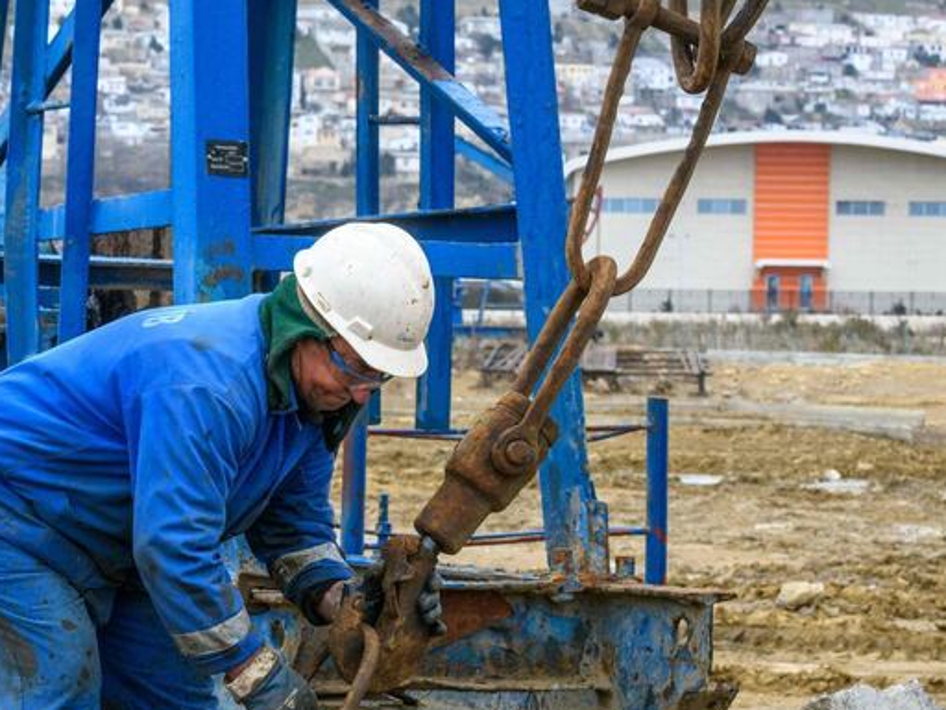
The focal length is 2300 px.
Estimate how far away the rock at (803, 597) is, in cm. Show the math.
Endpoints: (776, 594), (825, 594)
True span: about 32.7 cm
Span in the image = 825 - 776 = 49 px
Distance from the camera = focal length * true span / span in the image = 2300 * 32.7 / 49 = 1534.9 cm
